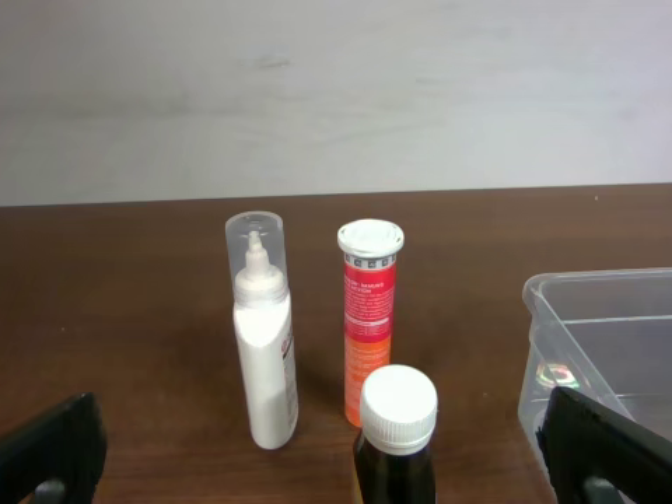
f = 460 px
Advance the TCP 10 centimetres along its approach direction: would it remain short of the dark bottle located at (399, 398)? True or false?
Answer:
false
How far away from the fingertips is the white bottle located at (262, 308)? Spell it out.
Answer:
fifteen centimetres
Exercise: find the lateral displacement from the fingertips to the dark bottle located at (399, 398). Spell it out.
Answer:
three centimetres to the right
